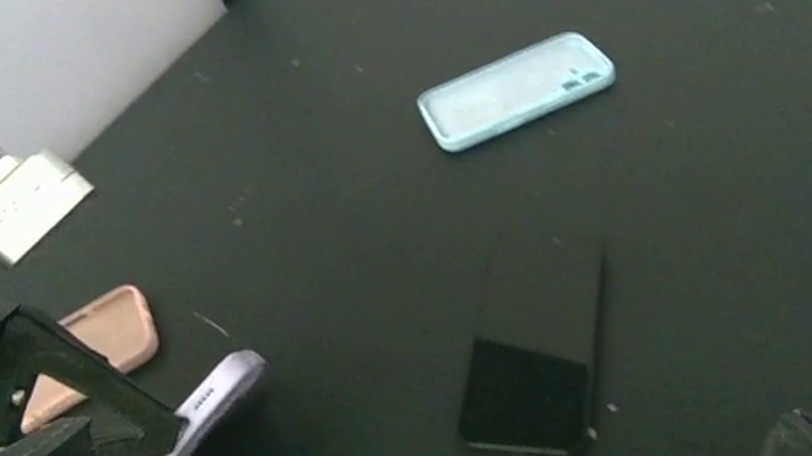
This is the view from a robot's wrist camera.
Scanning the image from left to right, is the black phone at (526,402) passed before the pink-edged phone at (114,326)?
[A] yes
[B] no
B
In a mirror-image copy of the picture, is the black phone at (526,402) farther right than the pink-edged phone at (114,326)?
[A] yes
[B] no
B
